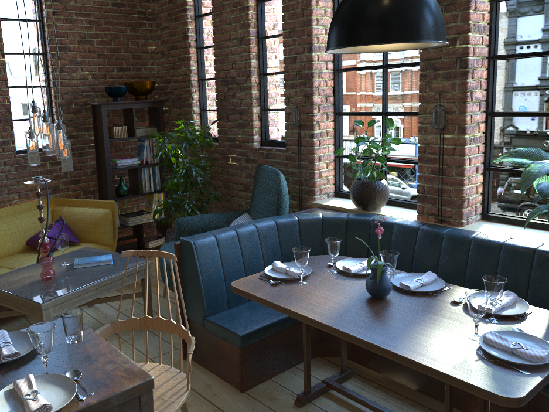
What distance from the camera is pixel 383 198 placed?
3.73 metres

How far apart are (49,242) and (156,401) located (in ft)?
5.57

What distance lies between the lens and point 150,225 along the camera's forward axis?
5.82 meters

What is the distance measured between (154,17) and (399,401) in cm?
442

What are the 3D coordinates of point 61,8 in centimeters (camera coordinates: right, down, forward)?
(-206, -190, 477)

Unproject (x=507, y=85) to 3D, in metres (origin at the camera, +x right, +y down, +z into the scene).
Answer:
(1.41, -0.73, 3.23)

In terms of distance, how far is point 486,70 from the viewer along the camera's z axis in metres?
3.23

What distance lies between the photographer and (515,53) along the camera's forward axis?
315cm

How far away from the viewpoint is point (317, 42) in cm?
394

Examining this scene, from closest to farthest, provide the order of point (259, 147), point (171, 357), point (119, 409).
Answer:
point (119, 409), point (171, 357), point (259, 147)

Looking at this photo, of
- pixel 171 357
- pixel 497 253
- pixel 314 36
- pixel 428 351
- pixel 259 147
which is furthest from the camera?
pixel 259 147

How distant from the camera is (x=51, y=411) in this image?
62.8 inches

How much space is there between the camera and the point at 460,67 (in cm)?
311

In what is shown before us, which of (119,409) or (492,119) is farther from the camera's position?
(492,119)

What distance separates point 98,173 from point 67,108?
0.71m

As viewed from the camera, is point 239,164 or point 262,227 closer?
point 262,227

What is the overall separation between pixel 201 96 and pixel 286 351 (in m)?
2.95

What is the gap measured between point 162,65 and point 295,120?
83.0 inches

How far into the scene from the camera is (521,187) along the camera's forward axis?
2.70m

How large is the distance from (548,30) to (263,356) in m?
2.47

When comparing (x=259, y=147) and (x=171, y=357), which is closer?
(x=171, y=357)

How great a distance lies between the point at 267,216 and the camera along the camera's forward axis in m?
4.02

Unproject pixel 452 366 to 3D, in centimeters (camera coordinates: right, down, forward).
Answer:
(66, 59, 200)
